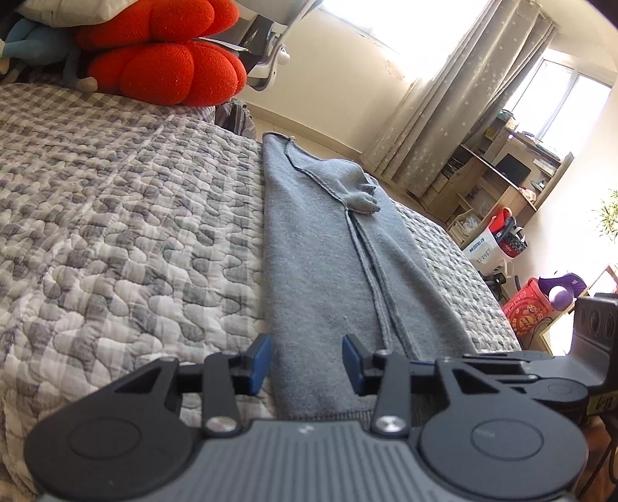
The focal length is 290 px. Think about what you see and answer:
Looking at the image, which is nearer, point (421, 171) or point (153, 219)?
point (153, 219)

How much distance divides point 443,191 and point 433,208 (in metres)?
0.187

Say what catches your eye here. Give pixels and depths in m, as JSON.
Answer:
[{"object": "quilted checked bedspread", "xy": [116, 232], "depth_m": 0.183}]

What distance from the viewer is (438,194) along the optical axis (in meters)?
2.306

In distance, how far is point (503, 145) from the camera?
2.068 metres

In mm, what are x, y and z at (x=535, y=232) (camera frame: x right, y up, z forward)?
(1664, 286, 1575)

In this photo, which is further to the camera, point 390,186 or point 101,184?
point 390,186

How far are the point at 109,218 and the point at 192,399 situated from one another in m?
0.155

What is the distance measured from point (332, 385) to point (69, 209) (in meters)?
0.247

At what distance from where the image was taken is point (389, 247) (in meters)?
0.343

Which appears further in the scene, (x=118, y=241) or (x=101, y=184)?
(x=101, y=184)

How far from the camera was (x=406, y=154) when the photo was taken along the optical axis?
6.964 feet

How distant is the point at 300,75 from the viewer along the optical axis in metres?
1.874

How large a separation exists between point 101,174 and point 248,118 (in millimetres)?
630

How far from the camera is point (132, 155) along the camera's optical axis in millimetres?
264

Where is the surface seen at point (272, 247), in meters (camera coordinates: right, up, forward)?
(-0.027, 0.020, 0.239)

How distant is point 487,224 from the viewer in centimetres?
177.6

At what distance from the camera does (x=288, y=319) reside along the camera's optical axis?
187 mm
